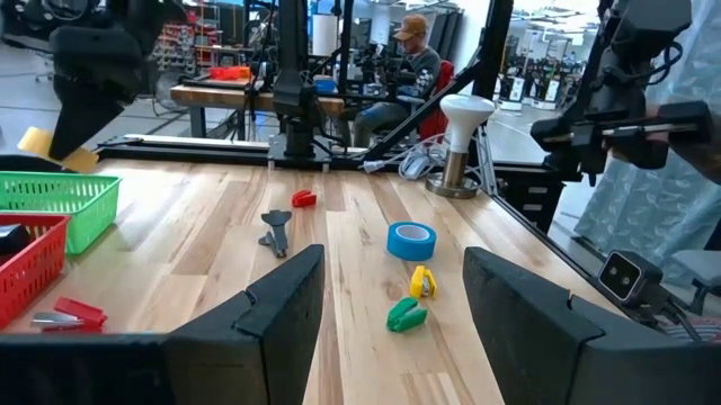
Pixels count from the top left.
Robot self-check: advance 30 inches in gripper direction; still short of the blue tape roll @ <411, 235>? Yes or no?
No.
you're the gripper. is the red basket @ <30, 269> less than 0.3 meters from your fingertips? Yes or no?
No.
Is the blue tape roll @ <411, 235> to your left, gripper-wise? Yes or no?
No.
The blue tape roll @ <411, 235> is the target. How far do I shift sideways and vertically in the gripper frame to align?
2.0 inches to the right, 5.6 inches down.
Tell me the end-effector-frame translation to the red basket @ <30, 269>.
11.9 inches to the left, 4.1 inches down, 7.1 inches forward.
